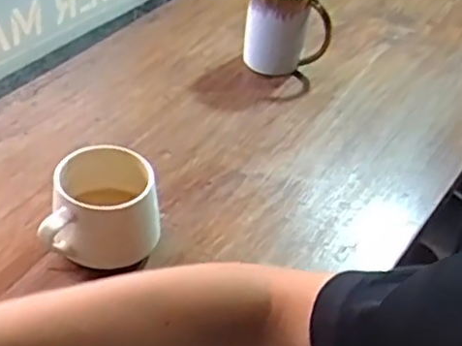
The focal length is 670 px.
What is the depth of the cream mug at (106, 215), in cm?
54.8
